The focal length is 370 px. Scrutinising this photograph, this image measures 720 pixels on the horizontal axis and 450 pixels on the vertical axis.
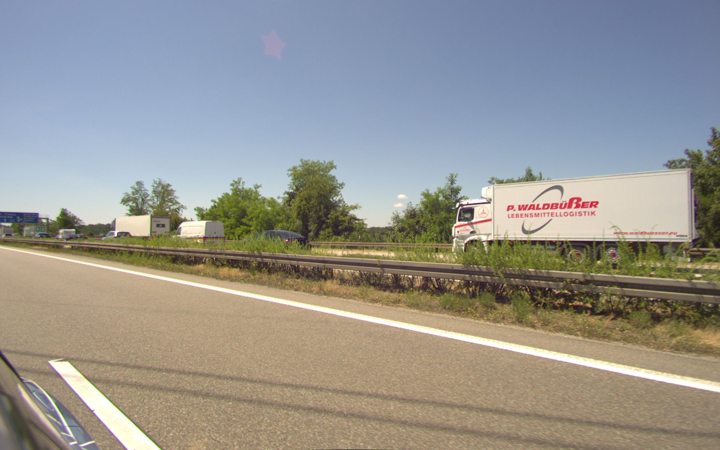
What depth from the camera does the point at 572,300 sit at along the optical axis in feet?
21.0

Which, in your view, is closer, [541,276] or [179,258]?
[541,276]

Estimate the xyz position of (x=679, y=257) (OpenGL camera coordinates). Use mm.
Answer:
(4931, -503, -5680)

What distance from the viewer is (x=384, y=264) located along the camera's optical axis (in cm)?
874

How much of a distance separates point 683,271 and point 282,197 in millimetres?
52131

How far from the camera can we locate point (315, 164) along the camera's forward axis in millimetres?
51658

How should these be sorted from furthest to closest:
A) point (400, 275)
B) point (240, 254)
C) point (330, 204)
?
point (330, 204), point (240, 254), point (400, 275)

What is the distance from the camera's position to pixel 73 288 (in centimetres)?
960

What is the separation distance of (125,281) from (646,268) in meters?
12.7

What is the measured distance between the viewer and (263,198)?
56.9m

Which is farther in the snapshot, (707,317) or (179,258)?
(179,258)

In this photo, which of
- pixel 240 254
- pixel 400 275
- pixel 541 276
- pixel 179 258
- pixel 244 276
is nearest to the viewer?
pixel 541 276

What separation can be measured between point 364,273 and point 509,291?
348cm

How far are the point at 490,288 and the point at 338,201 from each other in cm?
3792

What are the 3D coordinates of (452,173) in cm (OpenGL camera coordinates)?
(863, 434, -3300)

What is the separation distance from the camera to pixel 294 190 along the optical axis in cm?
5355

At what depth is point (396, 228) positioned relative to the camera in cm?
3546

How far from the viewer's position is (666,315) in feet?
18.3

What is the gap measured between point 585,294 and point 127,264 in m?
18.0

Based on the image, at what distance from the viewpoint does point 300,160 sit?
5277 cm

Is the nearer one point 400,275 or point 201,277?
point 400,275

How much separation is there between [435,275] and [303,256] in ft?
13.6

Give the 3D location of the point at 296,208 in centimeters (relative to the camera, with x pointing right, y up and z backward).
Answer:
(-682, 173, -4421)
